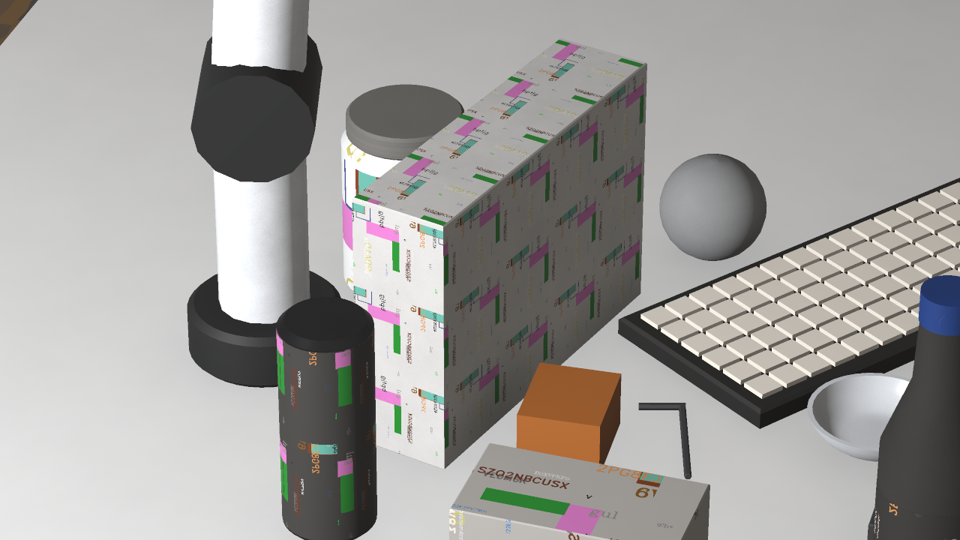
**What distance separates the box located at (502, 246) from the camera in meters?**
2.09 m.

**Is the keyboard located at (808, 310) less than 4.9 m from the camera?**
Yes.

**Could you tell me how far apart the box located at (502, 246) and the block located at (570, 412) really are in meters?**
0.10 m.

